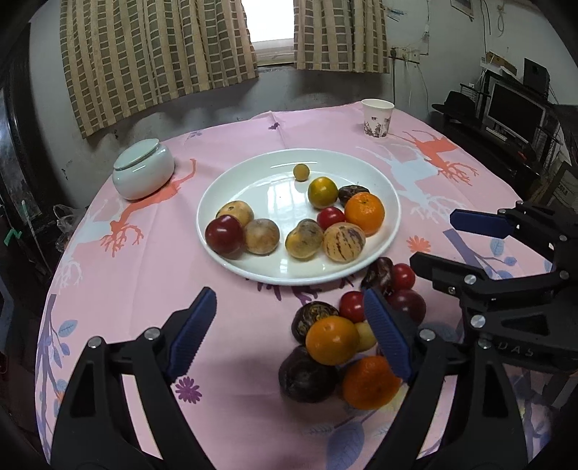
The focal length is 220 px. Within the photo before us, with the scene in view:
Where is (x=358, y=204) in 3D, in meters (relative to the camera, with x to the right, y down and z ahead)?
(0.074, -0.027, 0.231)

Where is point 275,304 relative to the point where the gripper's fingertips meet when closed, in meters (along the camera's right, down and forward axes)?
(-0.013, 0.038, 0.076)

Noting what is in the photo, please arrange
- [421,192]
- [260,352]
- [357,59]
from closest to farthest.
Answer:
[260,352], [421,192], [357,59]

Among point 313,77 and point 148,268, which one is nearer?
point 148,268

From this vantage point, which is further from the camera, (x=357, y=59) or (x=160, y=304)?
(x=357, y=59)

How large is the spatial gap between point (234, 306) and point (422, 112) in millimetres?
1474

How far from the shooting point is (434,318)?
0.176 m

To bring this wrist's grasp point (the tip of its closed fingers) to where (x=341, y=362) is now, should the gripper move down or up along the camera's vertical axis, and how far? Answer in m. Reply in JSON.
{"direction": "down", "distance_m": 0.058}

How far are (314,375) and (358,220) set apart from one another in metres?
0.159

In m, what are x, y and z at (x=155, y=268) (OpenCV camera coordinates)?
(-0.169, 0.049, 0.243)

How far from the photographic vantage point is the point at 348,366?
6.30 inches

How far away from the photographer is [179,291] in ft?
0.726

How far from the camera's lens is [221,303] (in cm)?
21.1

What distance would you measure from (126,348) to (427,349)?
0.115 metres

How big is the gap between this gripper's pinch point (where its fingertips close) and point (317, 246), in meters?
0.091

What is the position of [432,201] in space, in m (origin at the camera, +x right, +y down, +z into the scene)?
(0.223, -0.044, 0.291)

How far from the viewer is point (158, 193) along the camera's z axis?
1.221ft

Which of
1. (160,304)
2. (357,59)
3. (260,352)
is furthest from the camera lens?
(357,59)

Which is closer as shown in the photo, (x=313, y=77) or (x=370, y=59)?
(x=370, y=59)

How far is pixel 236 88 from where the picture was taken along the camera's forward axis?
0.854m

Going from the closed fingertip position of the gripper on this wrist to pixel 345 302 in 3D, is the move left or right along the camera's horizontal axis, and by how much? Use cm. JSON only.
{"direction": "right", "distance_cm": 4.9}

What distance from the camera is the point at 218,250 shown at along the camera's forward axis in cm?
21.1

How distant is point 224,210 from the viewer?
0.829 feet

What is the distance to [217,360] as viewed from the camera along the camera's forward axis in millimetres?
169

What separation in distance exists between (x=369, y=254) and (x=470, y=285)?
0.133 meters

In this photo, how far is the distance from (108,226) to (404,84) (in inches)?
56.16
